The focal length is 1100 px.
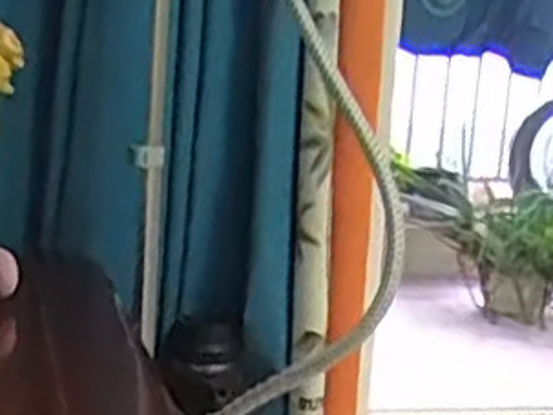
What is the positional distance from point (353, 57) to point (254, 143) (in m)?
0.33

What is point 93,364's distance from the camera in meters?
1.63

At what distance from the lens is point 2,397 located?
1.09 metres

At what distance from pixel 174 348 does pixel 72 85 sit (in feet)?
1.43

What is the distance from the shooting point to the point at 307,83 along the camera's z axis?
1.66 metres

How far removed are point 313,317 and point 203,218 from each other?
265 mm

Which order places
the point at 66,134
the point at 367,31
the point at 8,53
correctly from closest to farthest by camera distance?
1. the point at 8,53
2. the point at 66,134
3. the point at 367,31

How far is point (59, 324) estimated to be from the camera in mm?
1620

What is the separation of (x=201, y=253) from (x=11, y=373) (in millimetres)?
587

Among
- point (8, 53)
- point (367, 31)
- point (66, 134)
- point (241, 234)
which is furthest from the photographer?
point (367, 31)

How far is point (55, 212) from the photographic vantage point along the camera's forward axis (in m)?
1.55

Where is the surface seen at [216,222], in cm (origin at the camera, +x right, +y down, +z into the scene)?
(-9.1, 2.2, 165.6)

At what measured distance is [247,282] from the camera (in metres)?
1.70

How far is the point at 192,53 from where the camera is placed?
5.345ft

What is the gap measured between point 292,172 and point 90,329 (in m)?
0.40

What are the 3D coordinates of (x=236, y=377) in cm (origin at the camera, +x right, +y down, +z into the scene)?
(-6.2, 26.2, 169.4)

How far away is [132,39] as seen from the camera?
5.065ft

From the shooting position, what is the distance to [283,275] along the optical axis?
1.74 metres

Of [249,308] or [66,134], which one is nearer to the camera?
[66,134]

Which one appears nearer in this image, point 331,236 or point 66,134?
point 66,134

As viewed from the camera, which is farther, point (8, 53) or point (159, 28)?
point (159, 28)

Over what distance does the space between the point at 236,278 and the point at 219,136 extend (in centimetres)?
22.4

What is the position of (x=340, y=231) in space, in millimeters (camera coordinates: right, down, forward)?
(97, 36, 1691)
